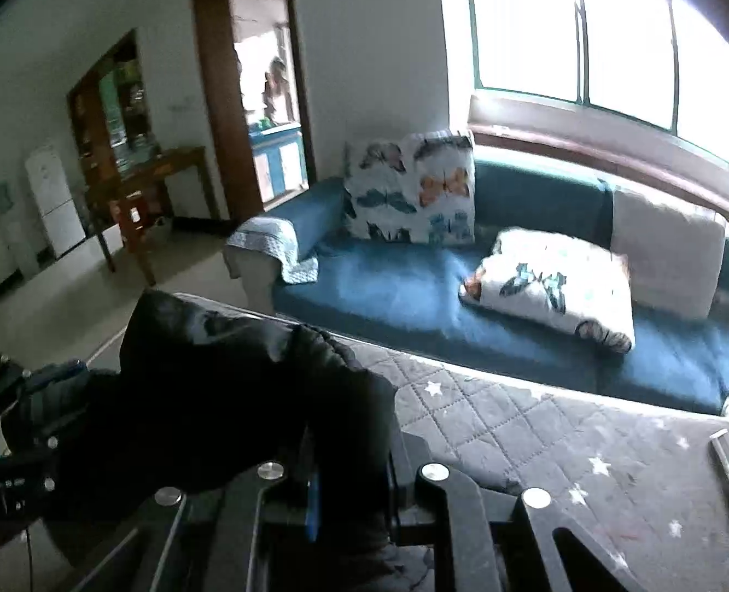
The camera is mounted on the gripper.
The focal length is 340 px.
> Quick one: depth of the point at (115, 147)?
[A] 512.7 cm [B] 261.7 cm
B
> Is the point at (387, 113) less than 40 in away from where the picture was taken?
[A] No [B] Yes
A
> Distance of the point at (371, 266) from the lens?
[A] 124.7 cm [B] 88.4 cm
A
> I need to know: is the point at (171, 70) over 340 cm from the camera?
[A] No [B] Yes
A
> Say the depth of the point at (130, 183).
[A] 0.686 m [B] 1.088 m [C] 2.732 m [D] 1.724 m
D
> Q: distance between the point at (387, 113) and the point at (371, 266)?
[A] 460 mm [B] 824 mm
B
